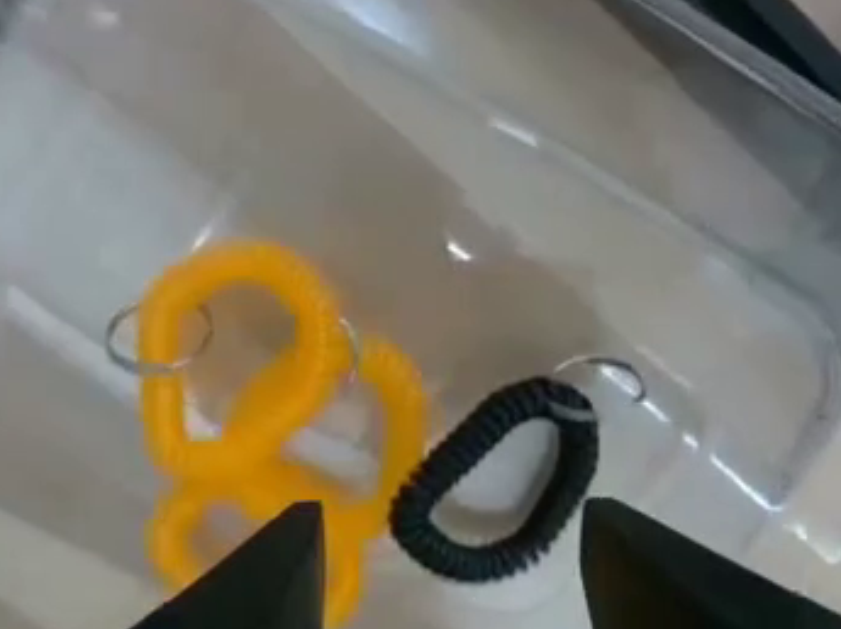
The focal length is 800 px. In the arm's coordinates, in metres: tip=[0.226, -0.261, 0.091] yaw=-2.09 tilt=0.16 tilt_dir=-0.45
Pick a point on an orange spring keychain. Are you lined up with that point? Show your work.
Orange spring keychain: at (232, 471)
Where the gripper would land: (438, 402)
Offset right in the picture ≈ -0.054 m
Offset up in the picture ≈ -0.017 m
Picture right, in the arm's axes = (cos(yaw), sin(yaw)) = (cos(-2.09), sin(-2.09)) = (-0.496, -0.868)
Picture up, in the arm's axes = (-sin(yaw), cos(yaw)) = (0.868, -0.496)
Move = offset right · picture right + offset up · picture up = -0.054 · (-0.496, -0.868) + (-0.017) · (0.868, -0.496) = (0.012, 0.055) m
Goal = tip + move = (0.226, -0.261) + (0.012, 0.055) = (0.238, -0.206) m
Distance to move = √(0.012² + 0.055²) = 0.056 m
Lined up (within 0.02 m)? 0.056 ≥ 0.02, so no
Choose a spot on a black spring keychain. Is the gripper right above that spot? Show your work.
Black spring keychain: at (539, 398)
Where the gripper would land: (438, 402)
Offset right in the picture ≈ 0.026 m
Offset up in the picture ≈ 0.001 m
Picture right, in the arm's axes = (cos(yaw), sin(yaw)) = (cos(-2.09), sin(-2.09)) = (-0.496, -0.868)
Picture up, in the arm's axes = (-sin(yaw), cos(yaw)) = (0.868, -0.496)
Move = offset right · picture right + offset up · picture up = 0.026 · (-0.496, -0.868) + 0.001 · (0.868, -0.496) = (-0.012, -0.023) m
Goal = tip + move = (0.226, -0.261) + (-0.012, -0.023) = (0.214, -0.284) m
Distance to move = √((-0.012)² + (-0.023)²) = 0.026 m
Lined up (within 0.02 m)? 0.026 ≥ 0.02, so no
